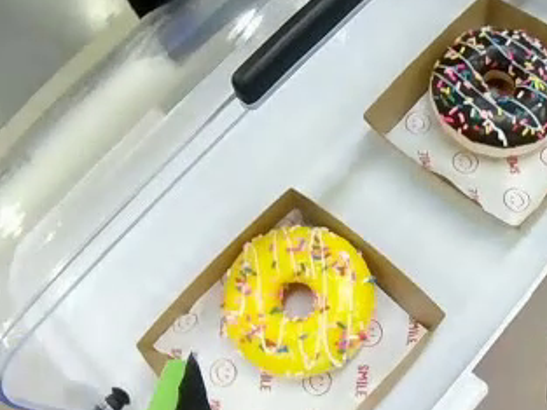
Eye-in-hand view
### At what distance from the camera does the yellow sprinkled donut seen at (x=299, y=299) appear in inches? Reply in plain English.
The yellow sprinkled donut seen at (x=299, y=299) appears at a camera distance of 15.5 inches.

### Relative to the camera, is pixel (x=357, y=152) farther off than pixel (x=51, y=409)? Answer yes or no.
yes

### Estimate the distance from the camera to the chocolate sprinkled donut seen at (x=500, y=88). [inches] Reply in plain English.
The distance from the camera to the chocolate sprinkled donut seen at (x=500, y=88) is 15.9 inches.

### What's the distance to pixel (x=222, y=189) from the camera position in inches? Reply in plain English.
The scene depth at pixel (x=222, y=189) is 17.7 inches.

### closest to cam between pixel (x=86, y=184) and pixel (x=533, y=388)? Reply in plain English.
In the comparison between pixel (x=86, y=184) and pixel (x=533, y=388), the closer to the camera is pixel (x=86, y=184).

